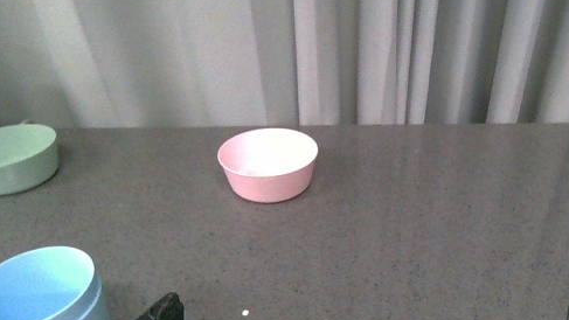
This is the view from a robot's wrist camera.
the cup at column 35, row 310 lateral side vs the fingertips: left
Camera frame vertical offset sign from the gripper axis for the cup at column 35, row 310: down
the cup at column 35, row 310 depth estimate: 33.9 cm
